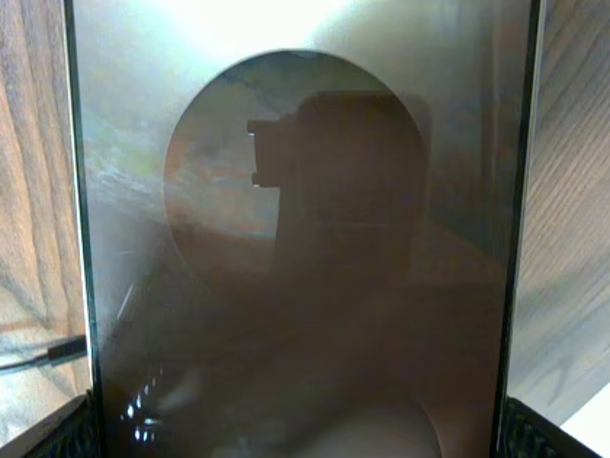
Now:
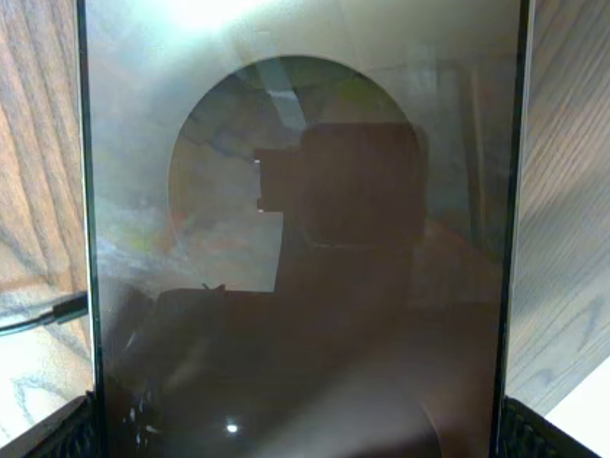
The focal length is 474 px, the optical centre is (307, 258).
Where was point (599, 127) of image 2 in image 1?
[568, 209]
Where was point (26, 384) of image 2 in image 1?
[11, 420]
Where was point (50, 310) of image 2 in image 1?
[44, 352]
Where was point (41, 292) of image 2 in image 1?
[37, 335]
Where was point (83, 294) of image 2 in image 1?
[78, 337]
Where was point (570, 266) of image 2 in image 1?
[542, 329]
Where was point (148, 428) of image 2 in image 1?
moved
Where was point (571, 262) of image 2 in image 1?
[543, 325]
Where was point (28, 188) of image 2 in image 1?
[38, 242]
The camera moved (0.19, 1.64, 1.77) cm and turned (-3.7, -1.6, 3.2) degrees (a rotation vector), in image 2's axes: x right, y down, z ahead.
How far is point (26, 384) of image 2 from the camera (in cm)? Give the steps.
In image 1: (11, 420)
Lens distortion: small
With the camera's turn undone = (11, 420) rotated by (3.7, 1.6, -3.2) degrees = (43, 399)
Shift in x = 43 - 26 = 17 px
Pixels from centre = 43 - 307 = -264 px
Depth = (focal length · move right - pixels from centre · move ahead) / shift = (474 · 0.19 - (-264) · 1.77) / 17 = (90.06 - (-467.28)) / 17 = 557.34 / 17 = 32.8 cm
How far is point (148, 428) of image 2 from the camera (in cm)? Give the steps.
In image 1: it moved, so can't triangulate
Depth by eye ≈ 9.2 cm
